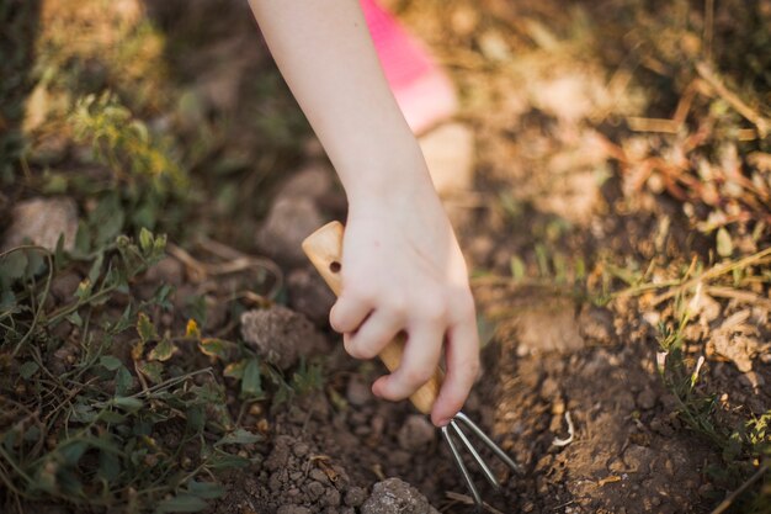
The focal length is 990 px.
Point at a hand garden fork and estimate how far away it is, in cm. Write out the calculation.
Position in the image: (392, 358)
Edges: (313, 234), (498, 488)
Span in pixels = sqrt((498 - 313)^2 + (488 - 234)^2) = 314 px
True span: about 17.3 cm
Distance = focal length * true span / span in pixels = 990 * 17.3 / 314 = 54.5 cm
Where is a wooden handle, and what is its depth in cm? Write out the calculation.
Position in the image: (330, 271)
Edges: (313, 234), (431, 404)
Span in pixels = sqrt((431 - 313)^2 + (404 - 234)^2) = 207 px
True span: about 11.4 cm
Distance = focal length * true span / span in pixels = 990 * 11.4 / 207 = 54.5 cm
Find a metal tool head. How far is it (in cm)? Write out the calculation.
Position in the image: (472, 450)
Edges: (452, 418), (496, 489)
Span in pixels = sqrt((496 - 452)^2 + (489 - 418)^2) = 84 px
True span: about 4.9 cm
Distance = focal length * true span / span in pixels = 990 * 4.9 / 84 = 57.8 cm
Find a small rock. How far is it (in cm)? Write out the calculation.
Position in the image: (294, 216)
Edges: (274, 258), (318, 167)
Span in pixels = sqrt((318 - 274)^2 + (258 - 167)^2) = 101 px
True span: about 7.1 cm
Distance = focal length * true span / span in pixels = 990 * 7.1 / 101 = 69.6 cm
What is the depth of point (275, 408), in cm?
60.5
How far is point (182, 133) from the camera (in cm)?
76.6
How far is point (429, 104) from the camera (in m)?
0.764
